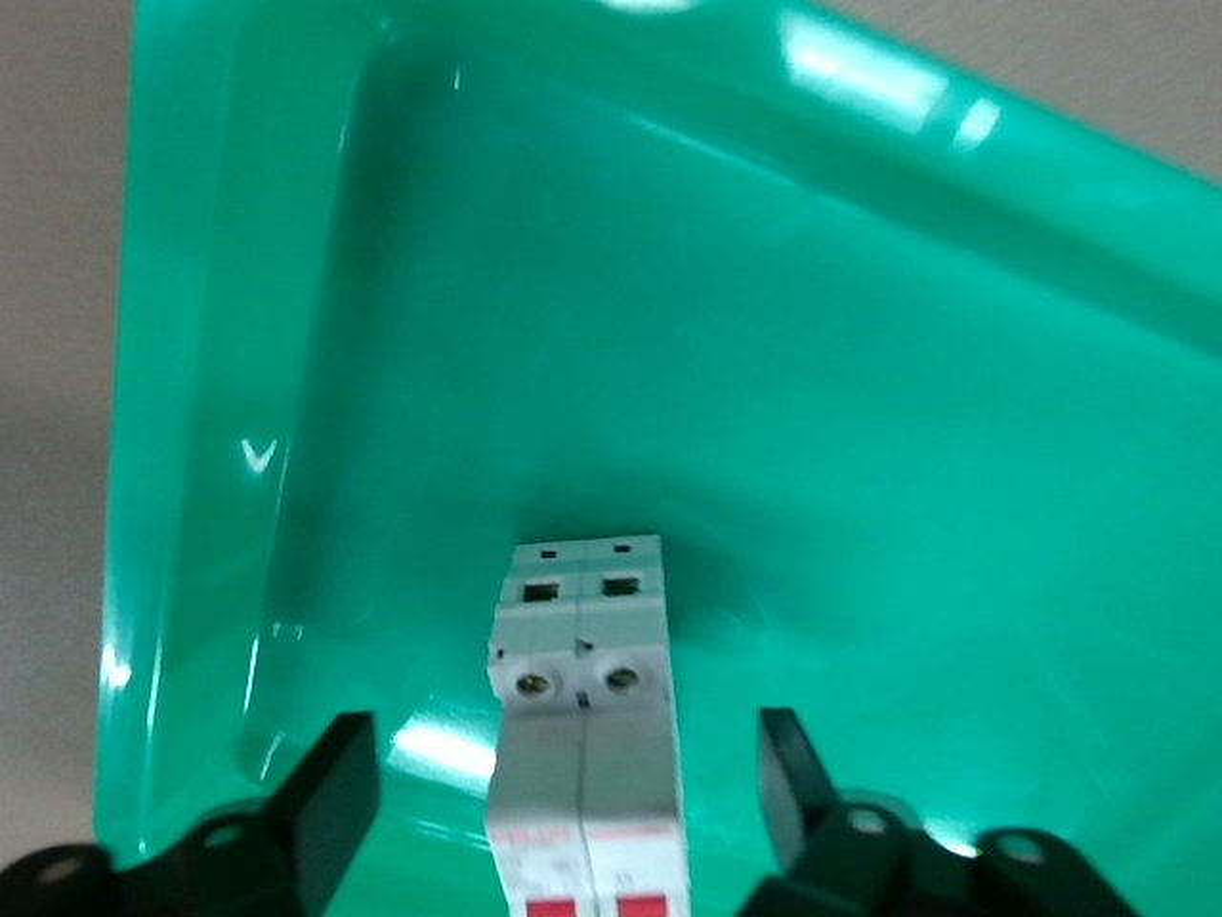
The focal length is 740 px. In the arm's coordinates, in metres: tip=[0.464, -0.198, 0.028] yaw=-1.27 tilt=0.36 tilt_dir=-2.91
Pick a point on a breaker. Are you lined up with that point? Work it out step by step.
Breaker: at (577, 767)
Spot straight below the gripper: (567, 730)
Gap right in the image ~ 0.004 m
Gap up in the image ~ 0.017 m, after correcting for the viewing angle (in raw pixels, the point is below the landing spot)
Image right, in the arm's axes = (cos(yaw), sin(yaw)) = (cos(-1.27), sin(-1.27)) = (0.296, -0.955)
Image up, in the arm's axes = (-sin(yaw), cos(yaw)) = (0.955, 0.296)
Move = gap right * image right + gap up * image up = 0.004 * (0.296, -0.955) + 0.017 * (0.955, 0.296) = (0.017, 0.001) m
New position = tip + move = (0.464, -0.198) + (0.017, 0.001) = (0.481, -0.197) m
Distance to move = sqrt(0.017**2 + 0.001**2) = 0.017 m
Lined up (within 0.02 m)? 0.017 < 0.02, so yes
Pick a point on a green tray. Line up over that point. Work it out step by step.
Green tray: at (764, 381)
Spot straight below the gripper: (567, 730)
Gap right in the image ~ 0.043 m
Gap up in the image ~ 0.070 m
Image right, in the arm's axes = (cos(yaw), sin(yaw)) = (cos(-1.27), sin(-1.27)) = (0.296, -0.955)
Image up, in the arm's axes = (-sin(yaw), cos(yaw)) = (0.955, 0.296)
Move = gap right * image right + gap up * image up = 0.043 * (0.296, -0.955) + 0.070 * (0.955, 0.296) = (0.080, -0.020) m
New position = tip + move = (0.464, -0.198) + (0.080, -0.020) = (0.544, -0.218) m
Distance to move = sqrt(0.080**2 + (-0.020)**2) = 0.082 m
Lined up before moving (within 0.02 m)? 0.082 >= 0.02, so no
